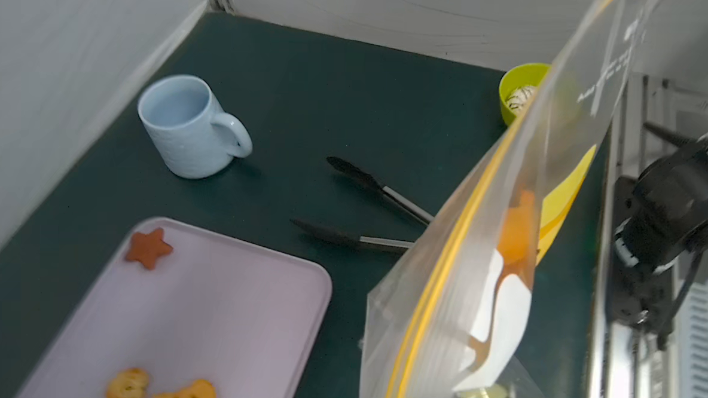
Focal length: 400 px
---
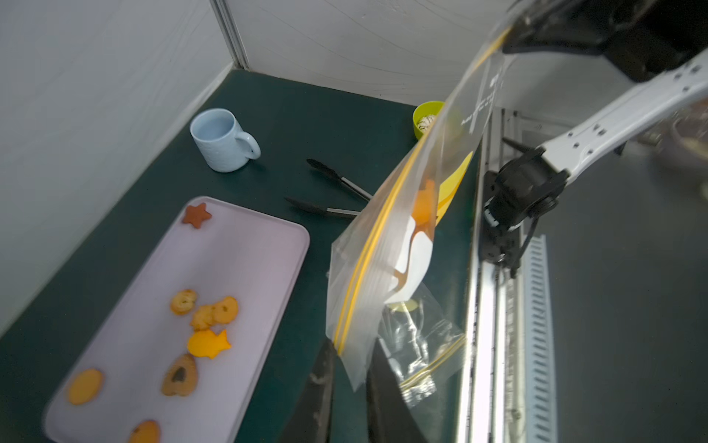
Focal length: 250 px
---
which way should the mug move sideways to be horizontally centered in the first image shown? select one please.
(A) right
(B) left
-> A
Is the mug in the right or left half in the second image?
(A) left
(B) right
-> A
